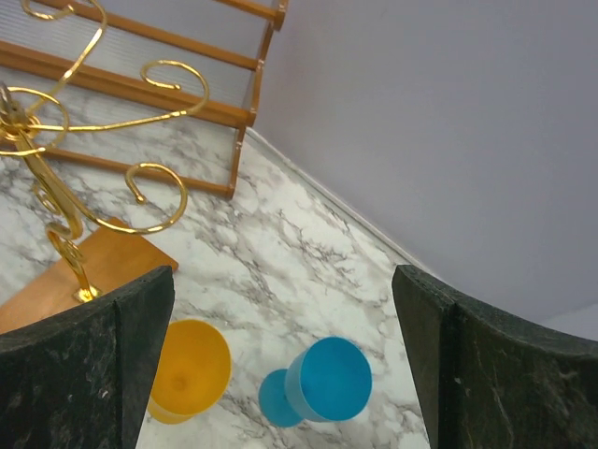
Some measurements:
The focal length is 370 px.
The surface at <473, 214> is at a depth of 0.612 meters.
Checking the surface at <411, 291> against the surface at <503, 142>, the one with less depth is the surface at <411, 291>.
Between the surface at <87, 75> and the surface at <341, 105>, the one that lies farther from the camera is the surface at <341, 105>.
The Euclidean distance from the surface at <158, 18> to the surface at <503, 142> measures 0.634 meters.
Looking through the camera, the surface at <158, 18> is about 0.677 meters away.
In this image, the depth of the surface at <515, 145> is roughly 0.511 meters.
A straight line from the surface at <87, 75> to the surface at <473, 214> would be 0.613 meters long.
